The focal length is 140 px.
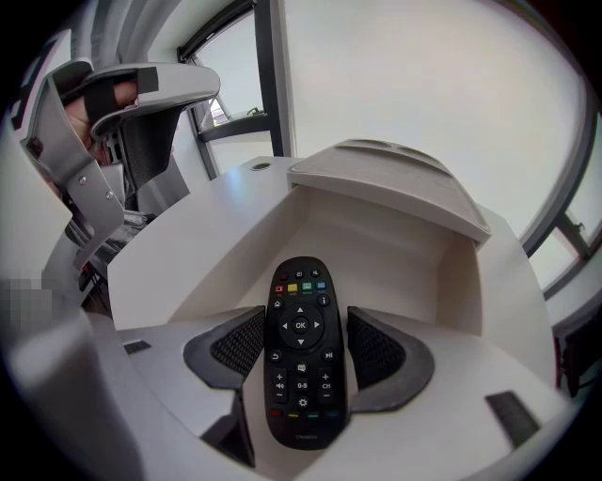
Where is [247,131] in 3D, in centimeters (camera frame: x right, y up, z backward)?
(-36.4, 72.3, -76.9)

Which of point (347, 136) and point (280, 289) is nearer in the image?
point (280, 289)

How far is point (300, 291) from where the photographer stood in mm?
111

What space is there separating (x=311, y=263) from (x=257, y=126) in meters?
0.989

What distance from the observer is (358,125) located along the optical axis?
54.2 centimetres

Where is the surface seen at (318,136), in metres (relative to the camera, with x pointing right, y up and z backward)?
(0.084, 0.562, -0.669)

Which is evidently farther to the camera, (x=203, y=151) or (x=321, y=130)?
(x=203, y=151)

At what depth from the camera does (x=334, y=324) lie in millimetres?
98

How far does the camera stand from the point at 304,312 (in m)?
0.100

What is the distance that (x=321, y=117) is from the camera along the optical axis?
59.1 centimetres

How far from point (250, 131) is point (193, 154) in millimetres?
689

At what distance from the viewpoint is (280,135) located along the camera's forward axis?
0.638 metres

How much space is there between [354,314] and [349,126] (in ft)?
2.604

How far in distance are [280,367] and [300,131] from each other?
926mm

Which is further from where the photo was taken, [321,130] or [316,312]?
[321,130]

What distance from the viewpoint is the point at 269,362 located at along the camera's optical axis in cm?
8.3

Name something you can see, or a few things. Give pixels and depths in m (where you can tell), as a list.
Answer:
- container (396, 259)
- black remote control (302, 348): 0.087 m

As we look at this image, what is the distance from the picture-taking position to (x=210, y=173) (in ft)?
3.894
